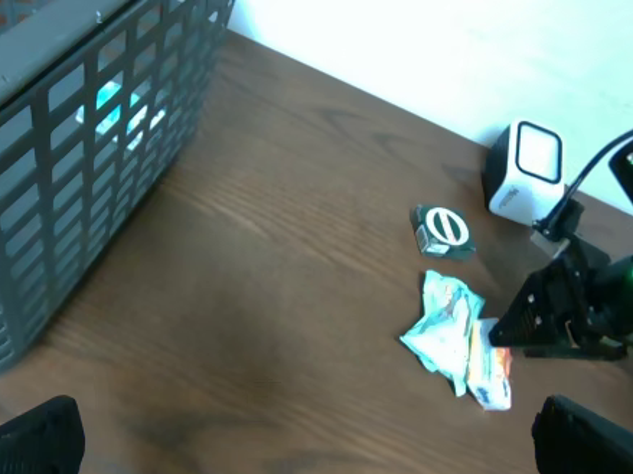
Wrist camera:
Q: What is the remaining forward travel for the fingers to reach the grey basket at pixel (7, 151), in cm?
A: approximately 10.8 cm
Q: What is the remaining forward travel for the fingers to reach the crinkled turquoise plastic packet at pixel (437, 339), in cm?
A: approximately 29.5 cm
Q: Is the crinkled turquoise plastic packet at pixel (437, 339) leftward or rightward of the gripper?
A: right
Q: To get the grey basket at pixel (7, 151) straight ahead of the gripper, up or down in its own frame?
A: up
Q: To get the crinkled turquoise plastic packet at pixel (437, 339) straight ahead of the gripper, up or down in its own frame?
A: down
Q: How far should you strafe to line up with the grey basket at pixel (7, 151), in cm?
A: left by 11.4 cm
